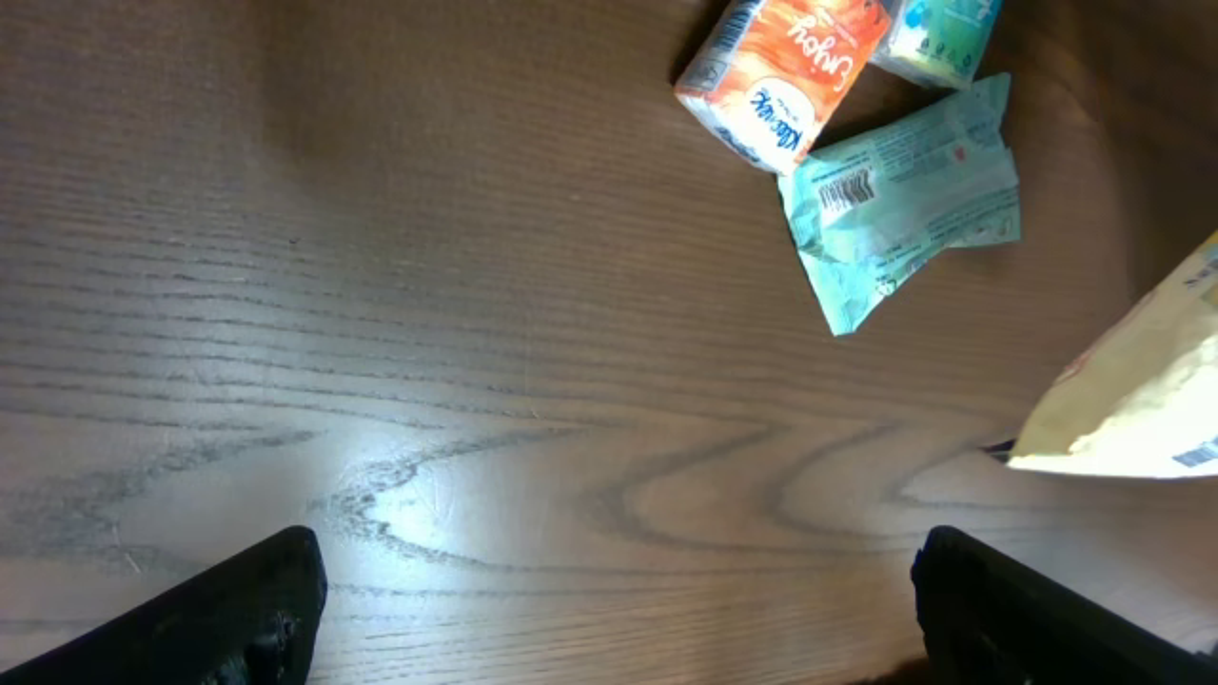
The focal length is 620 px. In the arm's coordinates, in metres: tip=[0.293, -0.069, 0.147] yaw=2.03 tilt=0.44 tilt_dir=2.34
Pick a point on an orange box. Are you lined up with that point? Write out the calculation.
Orange box: pixel (781, 59)
Where the gripper would land: (440, 309)
Offset right in the image ~ 0.119 m
Offset up in the image ~ 0.090 m
Image right, in the arm's axes = (cos(yaw), sin(yaw)) = (cos(2.03), sin(2.03)) = (-0.443, 0.896)
Image up, in the arm's axes = (-sin(yaw), cos(yaw)) = (-0.896, -0.443)
Move = offset right * image right + offset up * image up = 0.119 * (-0.443, 0.896) + 0.090 * (-0.896, -0.443) = (-0.133, 0.067) m
Goal = tip + move = (0.293, -0.069) + (-0.133, 0.067) = (0.160, -0.002) m
Length of the move = sqrt((-0.133)**2 + 0.067**2) = 0.149 m
Lined up (within 0.02 m)? 0.149 >= 0.02, so no
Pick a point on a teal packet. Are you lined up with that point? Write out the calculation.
Teal packet: pixel (903, 193)
Where the gripper would land: (440, 309)
Offset right in the image ~ 0.189 m
Offset up in the image ~ 0.041 m
Image right, in the arm's axes = (cos(yaw), sin(yaw)) = (cos(2.03), sin(2.03)) = (-0.443, 0.896)
Image up, in the arm's axes = (-sin(yaw), cos(yaw)) = (-0.896, -0.443)
Move = offset right * image right + offset up * image up = 0.189 * (-0.443, 0.896) + 0.041 * (-0.896, -0.443) = (-0.120, 0.151) m
Goal = tip + move = (0.293, -0.069) + (-0.120, 0.151) = (0.173, 0.082) m
Length of the move = sqrt((-0.120)**2 + 0.151**2) = 0.193 m
Lined up (within 0.02 m)? 0.193 >= 0.02, so no
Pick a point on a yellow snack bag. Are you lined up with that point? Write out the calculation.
Yellow snack bag: pixel (1123, 421)
Where the gripper would land: (440, 309)
Offset right in the image ~ 0.150 m
Offset up in the image ~ -0.006 m
Image right, in the arm's axes = (cos(yaw), sin(yaw)) = (cos(2.03), sin(2.03)) = (-0.443, 0.896)
Image up, in the arm's axes = (-sin(yaw), cos(yaw)) = (-0.896, -0.443)
Move = offset right * image right + offset up * image up = 0.150 * (-0.443, 0.896) + (-0.006) * (-0.896, -0.443) = (-0.061, 0.137) m
Goal = tip + move = (0.293, -0.069) + (-0.061, 0.137) = (0.232, 0.068) m
Length of the move = sqrt((-0.061)**2 + 0.137**2) = 0.150 m
Lined up (within 0.02 m)? 0.150 >= 0.02, so no
